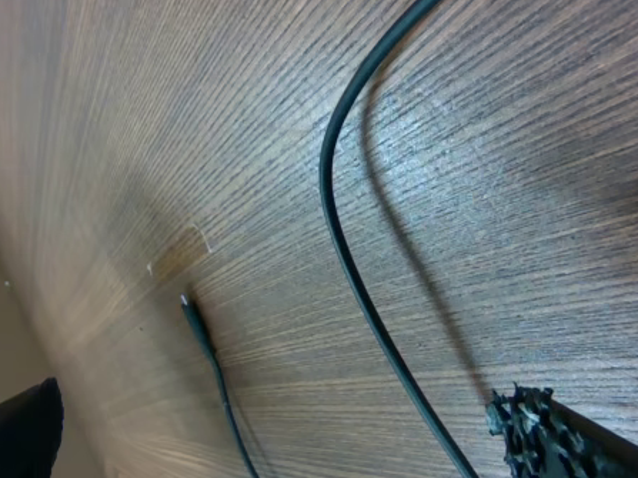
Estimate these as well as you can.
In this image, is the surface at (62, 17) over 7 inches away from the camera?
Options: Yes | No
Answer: Yes
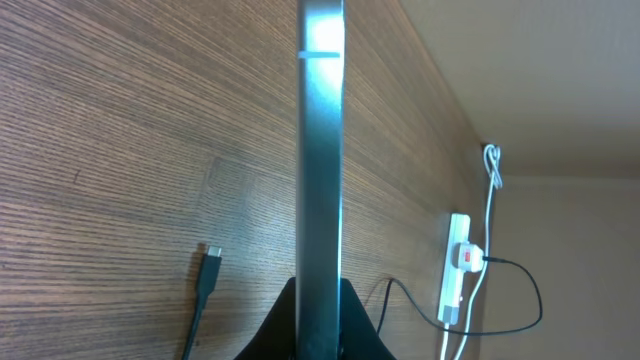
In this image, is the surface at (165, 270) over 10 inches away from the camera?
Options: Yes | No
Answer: No
